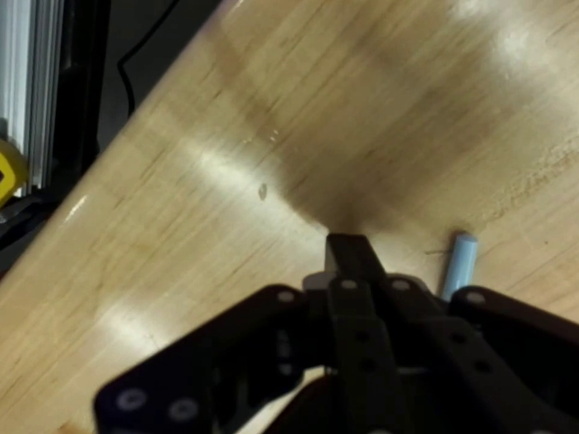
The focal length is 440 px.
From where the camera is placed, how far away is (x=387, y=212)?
16.9 cm

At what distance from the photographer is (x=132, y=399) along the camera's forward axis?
0.082 meters

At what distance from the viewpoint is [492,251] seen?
16.9 cm

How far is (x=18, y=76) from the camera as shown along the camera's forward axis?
0.203 m

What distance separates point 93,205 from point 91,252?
0.023 m

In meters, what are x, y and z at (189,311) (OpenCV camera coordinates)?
(-0.045, 0.043, 0.199)

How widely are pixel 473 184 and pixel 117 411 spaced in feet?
0.445

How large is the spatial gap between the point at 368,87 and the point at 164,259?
0.360 feet

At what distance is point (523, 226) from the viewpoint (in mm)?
164

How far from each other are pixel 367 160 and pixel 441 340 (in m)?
0.082

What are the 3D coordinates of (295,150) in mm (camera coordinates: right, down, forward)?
(2, -25, 167)

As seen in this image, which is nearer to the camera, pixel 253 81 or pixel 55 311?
pixel 253 81

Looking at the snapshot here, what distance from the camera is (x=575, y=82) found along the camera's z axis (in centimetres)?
14.6

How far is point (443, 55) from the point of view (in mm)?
148

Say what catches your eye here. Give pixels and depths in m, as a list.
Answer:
- pale blue-grey marker (460, 264): 0.166 m

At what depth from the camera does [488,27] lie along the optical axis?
0.471 ft

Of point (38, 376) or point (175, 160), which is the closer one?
point (175, 160)

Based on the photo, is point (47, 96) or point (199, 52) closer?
point (199, 52)
